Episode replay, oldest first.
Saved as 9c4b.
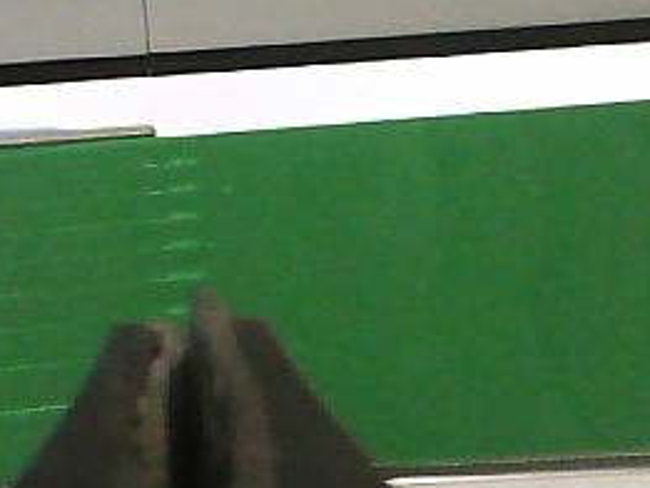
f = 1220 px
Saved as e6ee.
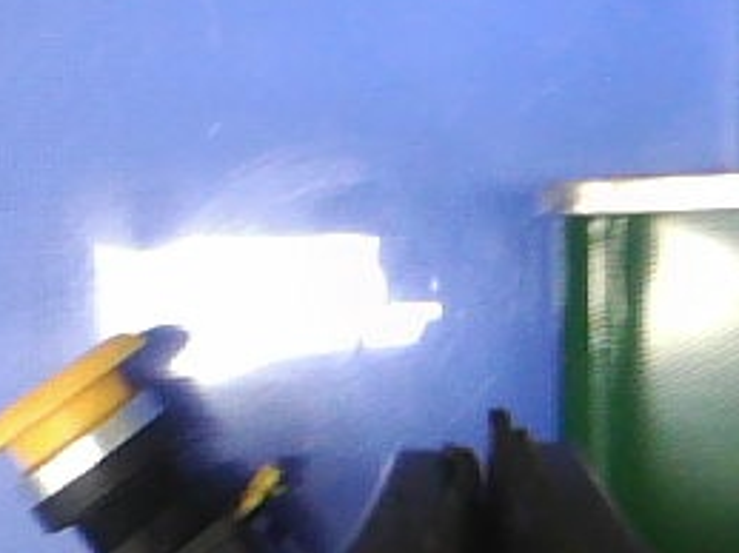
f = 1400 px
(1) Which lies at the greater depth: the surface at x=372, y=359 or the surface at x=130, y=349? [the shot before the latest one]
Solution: surface at x=372, y=359
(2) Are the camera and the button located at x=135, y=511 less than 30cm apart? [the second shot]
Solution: Yes
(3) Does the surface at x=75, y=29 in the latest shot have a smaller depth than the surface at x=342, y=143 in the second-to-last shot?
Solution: Yes
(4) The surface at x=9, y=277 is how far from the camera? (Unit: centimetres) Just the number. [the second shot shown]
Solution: 28.4
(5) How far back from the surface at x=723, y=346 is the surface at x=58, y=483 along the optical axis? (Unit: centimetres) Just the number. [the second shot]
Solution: 4.5
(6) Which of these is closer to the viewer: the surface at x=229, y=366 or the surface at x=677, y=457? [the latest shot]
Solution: surface at x=677, y=457
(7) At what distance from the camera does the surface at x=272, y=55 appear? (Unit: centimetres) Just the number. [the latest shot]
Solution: 27.6
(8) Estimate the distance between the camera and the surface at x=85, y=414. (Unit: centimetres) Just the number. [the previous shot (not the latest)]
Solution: 9.8
